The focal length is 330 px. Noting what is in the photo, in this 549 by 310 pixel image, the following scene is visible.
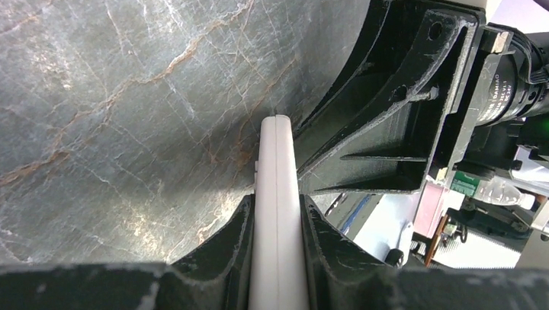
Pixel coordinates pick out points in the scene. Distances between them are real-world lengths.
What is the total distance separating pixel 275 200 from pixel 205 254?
0.121 ft

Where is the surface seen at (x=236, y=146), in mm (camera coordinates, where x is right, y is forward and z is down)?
(-20, 179, -4)

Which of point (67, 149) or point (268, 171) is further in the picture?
point (268, 171)

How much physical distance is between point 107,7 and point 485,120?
20.1cm

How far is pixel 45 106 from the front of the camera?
0.327ft

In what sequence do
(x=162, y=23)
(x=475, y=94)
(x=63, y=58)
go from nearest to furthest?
(x=63, y=58) < (x=162, y=23) < (x=475, y=94)

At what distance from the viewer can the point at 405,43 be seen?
0.620ft

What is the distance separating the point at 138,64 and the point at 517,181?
35.64 inches

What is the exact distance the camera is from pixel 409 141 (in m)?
0.19

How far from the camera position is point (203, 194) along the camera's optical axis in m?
0.17

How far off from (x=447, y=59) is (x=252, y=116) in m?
0.10

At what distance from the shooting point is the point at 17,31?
8.9 centimetres

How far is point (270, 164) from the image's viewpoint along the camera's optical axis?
0.454 ft

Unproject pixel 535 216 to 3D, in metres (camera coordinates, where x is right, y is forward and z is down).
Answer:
(0.737, 0.897, 0.174)

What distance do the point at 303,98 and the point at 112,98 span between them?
128mm

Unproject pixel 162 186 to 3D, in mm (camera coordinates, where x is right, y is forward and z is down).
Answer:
(-49, 147, 14)

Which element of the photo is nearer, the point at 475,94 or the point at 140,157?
the point at 140,157

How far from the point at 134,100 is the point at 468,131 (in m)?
0.17

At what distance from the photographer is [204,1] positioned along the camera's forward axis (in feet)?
0.43

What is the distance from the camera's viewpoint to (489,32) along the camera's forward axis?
150 millimetres

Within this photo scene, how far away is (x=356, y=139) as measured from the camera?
0.593 feet

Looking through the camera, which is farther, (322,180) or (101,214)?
(322,180)

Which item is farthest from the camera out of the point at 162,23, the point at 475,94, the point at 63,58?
the point at 475,94
